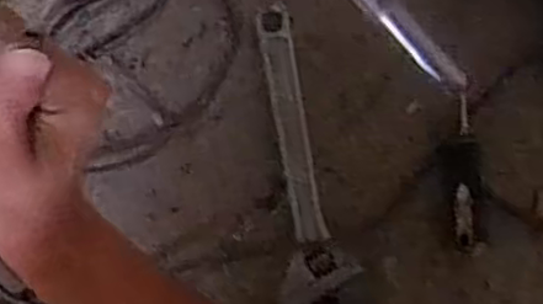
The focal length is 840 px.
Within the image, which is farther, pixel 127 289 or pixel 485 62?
pixel 485 62

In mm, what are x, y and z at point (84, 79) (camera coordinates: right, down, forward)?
(-76, -30, 337)

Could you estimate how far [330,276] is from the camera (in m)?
0.724

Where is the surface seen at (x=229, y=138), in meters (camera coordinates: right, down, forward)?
(-0.037, -0.012, 0.746)

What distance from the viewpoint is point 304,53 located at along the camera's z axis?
0.741 metres

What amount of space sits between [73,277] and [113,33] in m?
0.405

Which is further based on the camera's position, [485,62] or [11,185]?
[485,62]

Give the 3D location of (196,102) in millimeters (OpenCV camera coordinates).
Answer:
(-68, -44, 750)

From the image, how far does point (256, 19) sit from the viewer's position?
2.460ft

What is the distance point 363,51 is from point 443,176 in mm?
127

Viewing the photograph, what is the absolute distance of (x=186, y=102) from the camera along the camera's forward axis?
2.466ft

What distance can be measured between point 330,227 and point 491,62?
19.7cm

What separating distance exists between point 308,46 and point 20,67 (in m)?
0.461

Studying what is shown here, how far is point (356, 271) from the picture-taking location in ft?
2.388

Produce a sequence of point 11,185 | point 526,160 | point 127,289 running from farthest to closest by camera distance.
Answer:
point 526,160
point 127,289
point 11,185

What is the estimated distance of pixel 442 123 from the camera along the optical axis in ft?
2.341

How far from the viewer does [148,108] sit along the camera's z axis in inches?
29.70

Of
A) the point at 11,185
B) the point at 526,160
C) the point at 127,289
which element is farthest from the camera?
the point at 526,160

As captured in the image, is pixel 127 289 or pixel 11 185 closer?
pixel 11 185

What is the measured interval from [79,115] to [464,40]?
1.530 ft

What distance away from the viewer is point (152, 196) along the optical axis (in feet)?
2.474

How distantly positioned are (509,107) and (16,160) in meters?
0.490

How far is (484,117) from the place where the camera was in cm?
71.8
